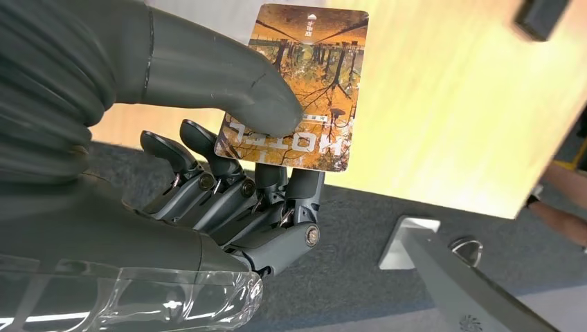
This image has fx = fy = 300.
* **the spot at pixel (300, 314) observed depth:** 1.484 metres
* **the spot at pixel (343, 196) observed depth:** 1.296 metres
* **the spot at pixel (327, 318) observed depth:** 1.573 metres
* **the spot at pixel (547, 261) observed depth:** 2.246 metres
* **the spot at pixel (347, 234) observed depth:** 1.388 metres
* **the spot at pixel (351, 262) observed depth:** 1.475 metres
